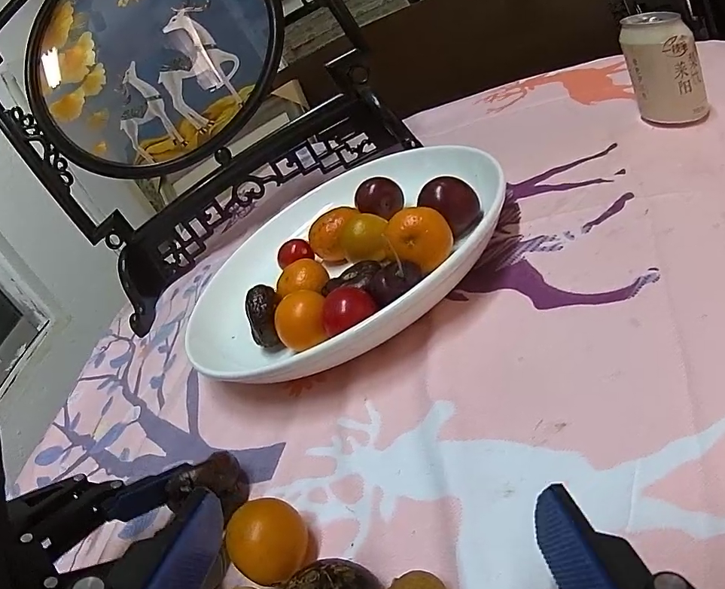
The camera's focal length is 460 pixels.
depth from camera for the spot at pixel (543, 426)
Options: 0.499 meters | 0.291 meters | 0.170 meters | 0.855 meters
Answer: 0.170 meters
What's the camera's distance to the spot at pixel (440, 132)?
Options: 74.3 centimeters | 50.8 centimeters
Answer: 50.8 centimeters
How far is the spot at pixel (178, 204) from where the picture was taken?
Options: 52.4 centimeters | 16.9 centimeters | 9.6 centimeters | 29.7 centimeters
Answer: 52.4 centimeters
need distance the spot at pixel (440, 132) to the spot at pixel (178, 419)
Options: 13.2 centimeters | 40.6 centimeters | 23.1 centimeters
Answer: 40.6 centimeters
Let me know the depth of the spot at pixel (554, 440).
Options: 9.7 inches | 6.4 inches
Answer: 6.4 inches
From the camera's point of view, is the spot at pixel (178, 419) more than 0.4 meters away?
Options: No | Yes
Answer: No
